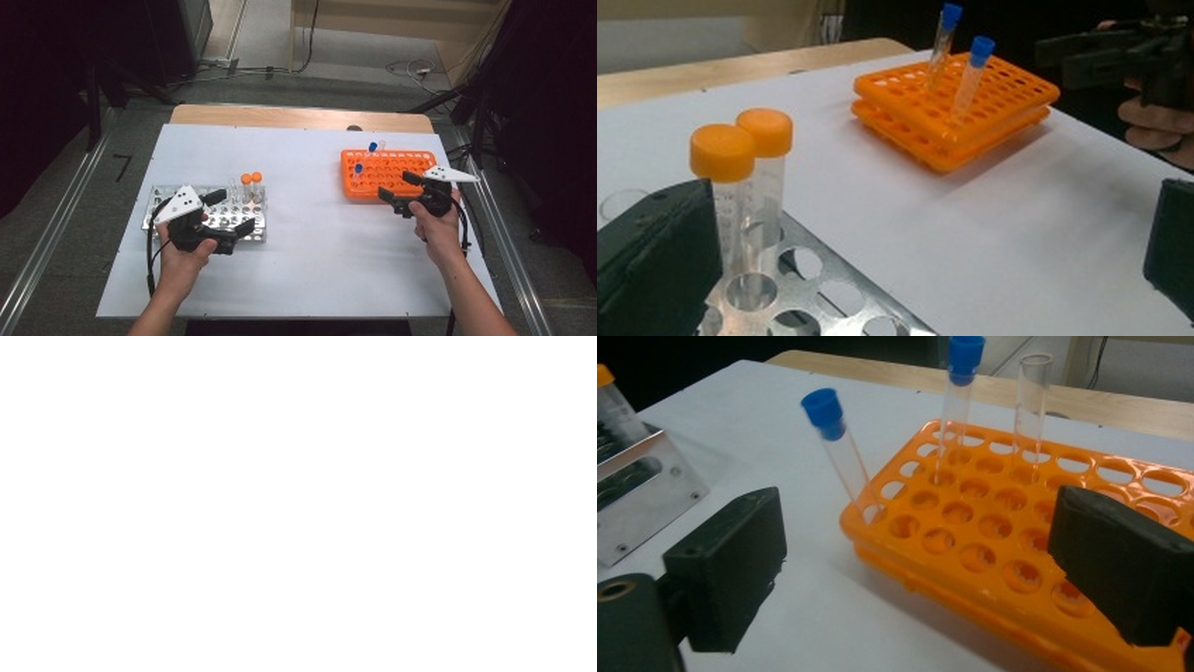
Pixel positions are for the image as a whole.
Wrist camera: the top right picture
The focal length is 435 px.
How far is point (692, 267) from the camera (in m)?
0.08
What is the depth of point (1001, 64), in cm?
54.5
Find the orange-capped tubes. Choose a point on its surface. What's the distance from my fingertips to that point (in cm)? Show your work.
Where the fingertips would meet: pixel (924, 194), depth ≈ 11.2 cm
Orange-capped tubes: pixel (737, 160), depth ≈ 14.4 cm
Ahead = object depth − fingertip depth = 14.4 − 11.2 = 3.2 cm
Right of the fingertips ≈ -5.9 cm
Down from the fingertips ≈ -1.0 cm
Distance = √(ahead² + right² + down²) = √(3.2² + (-5.9)² + (-1.0)²) = 6.8 cm
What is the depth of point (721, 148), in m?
0.14
